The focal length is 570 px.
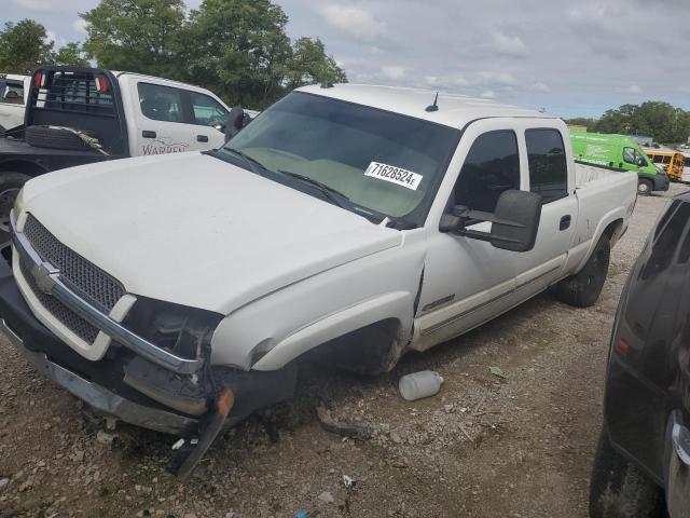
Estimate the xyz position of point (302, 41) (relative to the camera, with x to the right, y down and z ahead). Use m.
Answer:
(-2.68, -13.67, 35.84)

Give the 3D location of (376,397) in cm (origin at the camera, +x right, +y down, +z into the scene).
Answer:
(19, 85, 348)

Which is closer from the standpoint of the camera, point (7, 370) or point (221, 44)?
point (7, 370)

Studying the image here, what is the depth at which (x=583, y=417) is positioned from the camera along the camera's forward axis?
143 inches

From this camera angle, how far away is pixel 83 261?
242 cm

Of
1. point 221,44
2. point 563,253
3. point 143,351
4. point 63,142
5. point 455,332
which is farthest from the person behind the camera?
point 221,44

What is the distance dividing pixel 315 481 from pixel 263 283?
3.53 feet

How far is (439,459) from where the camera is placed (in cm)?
303

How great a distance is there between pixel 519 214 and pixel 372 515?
1.59m

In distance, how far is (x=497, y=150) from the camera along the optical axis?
3.73 meters

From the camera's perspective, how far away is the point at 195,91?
820cm

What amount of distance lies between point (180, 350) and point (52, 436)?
3.80 ft

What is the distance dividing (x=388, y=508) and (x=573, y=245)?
3.05 m

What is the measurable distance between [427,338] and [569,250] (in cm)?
200

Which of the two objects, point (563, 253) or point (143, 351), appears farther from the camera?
point (563, 253)

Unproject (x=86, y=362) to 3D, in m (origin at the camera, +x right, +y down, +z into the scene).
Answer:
(-1.07, 0.43, 2.35)

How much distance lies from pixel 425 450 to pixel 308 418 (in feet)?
2.16

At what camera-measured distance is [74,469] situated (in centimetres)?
259

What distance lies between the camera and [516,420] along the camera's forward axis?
138 inches

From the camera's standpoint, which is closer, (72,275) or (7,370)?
(72,275)

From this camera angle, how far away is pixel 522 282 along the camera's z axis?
4180 millimetres

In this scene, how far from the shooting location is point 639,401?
2039 mm

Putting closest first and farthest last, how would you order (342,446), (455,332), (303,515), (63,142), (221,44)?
1. (303,515)
2. (342,446)
3. (455,332)
4. (63,142)
5. (221,44)
